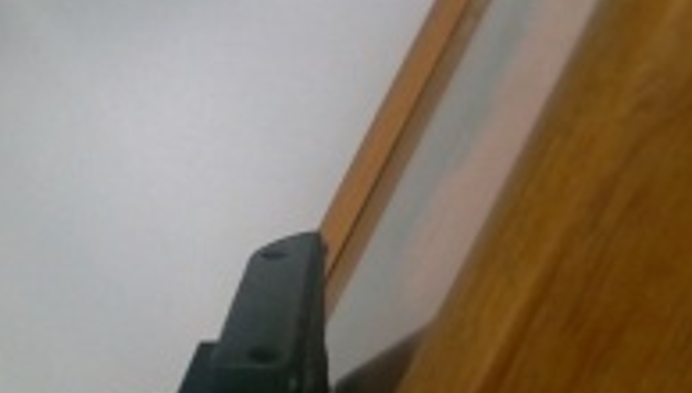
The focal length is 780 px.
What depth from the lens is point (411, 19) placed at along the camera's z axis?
183mm

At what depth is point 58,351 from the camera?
7.84 inches

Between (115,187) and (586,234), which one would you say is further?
(115,187)

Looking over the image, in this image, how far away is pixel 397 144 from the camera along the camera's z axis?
6.94 inches

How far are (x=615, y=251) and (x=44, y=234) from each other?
0.582ft

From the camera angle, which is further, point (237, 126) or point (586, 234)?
point (237, 126)

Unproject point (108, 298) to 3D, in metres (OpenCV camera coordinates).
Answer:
(-0.060, 0.026, 0.197)

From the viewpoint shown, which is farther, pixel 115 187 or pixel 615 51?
pixel 115 187

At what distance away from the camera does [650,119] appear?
0.057 m

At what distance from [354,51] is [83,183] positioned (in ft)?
0.257

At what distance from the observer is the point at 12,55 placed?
215 millimetres

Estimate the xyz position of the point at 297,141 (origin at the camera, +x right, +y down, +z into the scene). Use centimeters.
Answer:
(-1.1, -1.3, 18.7)

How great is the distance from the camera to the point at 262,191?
0.617 ft

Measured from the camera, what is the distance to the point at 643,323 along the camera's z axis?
0.058 metres

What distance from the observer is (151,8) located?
0.204 metres

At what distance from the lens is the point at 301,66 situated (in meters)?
0.190

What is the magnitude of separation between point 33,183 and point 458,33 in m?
0.118

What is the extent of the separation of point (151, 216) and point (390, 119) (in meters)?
0.065

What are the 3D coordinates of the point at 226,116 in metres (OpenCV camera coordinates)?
(-0.029, -0.020, 0.193)

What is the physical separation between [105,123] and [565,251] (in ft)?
0.548

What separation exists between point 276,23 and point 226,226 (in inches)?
2.02
